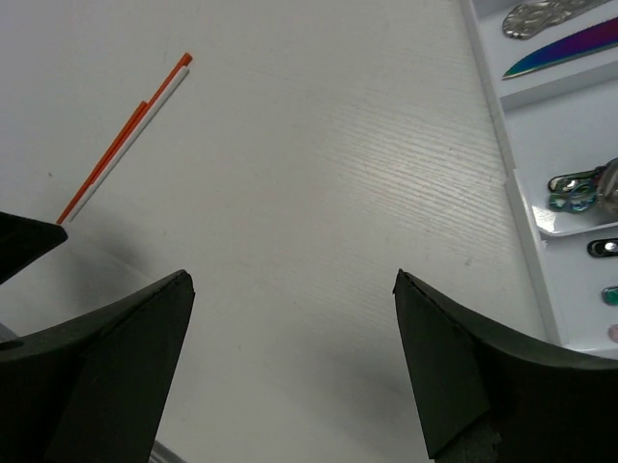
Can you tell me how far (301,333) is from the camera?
340 mm

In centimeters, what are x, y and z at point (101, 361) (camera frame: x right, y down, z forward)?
(-4.7, 2.8, 8.4)

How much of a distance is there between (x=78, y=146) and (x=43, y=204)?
0.298 feet

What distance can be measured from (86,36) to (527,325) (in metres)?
0.566

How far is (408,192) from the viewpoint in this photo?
0.312 m

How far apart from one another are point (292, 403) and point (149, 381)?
0.257m

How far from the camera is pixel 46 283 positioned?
464mm

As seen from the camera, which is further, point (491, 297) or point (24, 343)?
point (491, 297)

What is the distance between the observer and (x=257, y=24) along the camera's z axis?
0.372m

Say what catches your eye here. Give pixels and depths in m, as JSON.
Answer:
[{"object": "white tray", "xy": [579, 130], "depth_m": 0.268}, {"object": "iridescent purple-teal blade", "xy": [569, 48], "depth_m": 0.271}, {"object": "silver handle", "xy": [546, 14], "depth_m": 0.279}, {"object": "pale stick", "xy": [162, 101], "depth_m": 0.410}]

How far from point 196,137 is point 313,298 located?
20.7 centimetres

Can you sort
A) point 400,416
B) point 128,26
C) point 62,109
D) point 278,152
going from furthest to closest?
point 62,109, point 128,26, point 278,152, point 400,416

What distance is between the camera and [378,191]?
1.055 ft

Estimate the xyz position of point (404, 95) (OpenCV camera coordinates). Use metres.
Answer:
(0.080, -0.119, 0.318)

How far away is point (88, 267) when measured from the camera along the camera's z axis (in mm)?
439

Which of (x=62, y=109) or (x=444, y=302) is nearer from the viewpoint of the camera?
(x=444, y=302)

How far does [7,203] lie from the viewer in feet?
1.634

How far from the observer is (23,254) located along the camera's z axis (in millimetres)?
270
